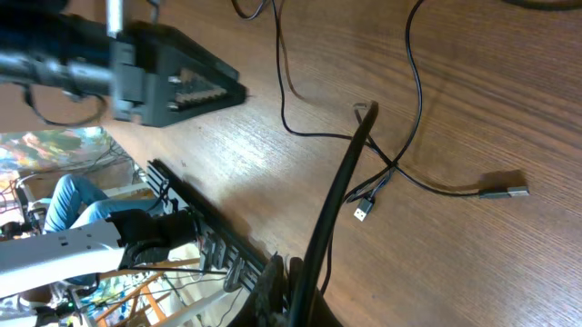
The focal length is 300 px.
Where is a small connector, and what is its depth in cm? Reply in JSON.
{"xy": [366, 203], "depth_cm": 33.7}
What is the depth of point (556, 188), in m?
0.229
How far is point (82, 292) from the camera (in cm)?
148.0
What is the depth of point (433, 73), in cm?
27.2
